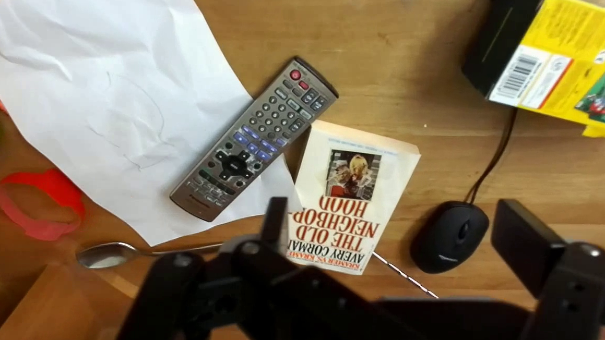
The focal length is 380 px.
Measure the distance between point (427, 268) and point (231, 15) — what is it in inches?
13.18

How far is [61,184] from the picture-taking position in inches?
16.05

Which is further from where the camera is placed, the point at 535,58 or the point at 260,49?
the point at 260,49

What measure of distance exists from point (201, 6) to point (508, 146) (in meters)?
0.299

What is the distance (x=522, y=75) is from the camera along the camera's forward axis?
0.821 feet

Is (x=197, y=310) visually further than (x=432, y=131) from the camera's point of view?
No

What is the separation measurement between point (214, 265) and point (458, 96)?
0.934ft

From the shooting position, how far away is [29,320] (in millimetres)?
436

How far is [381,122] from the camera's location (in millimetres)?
351

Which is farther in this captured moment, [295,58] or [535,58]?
[295,58]

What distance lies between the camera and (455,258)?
41.0 centimetres

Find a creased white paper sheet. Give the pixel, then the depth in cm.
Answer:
(110, 74), 33.4 cm

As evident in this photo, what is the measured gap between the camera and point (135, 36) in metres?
0.313

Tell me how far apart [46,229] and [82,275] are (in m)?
0.083

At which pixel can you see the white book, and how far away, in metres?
(352,199), 0.384 metres

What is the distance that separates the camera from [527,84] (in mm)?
254

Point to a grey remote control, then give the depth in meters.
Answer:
(254, 140), 0.347 meters

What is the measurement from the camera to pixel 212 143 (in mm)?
371

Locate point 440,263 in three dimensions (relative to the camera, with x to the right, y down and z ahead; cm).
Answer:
(15.3, 10.3, 41.8)

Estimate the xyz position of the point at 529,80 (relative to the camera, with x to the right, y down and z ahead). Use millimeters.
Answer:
(152, -61, 252)

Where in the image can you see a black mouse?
(450, 237)
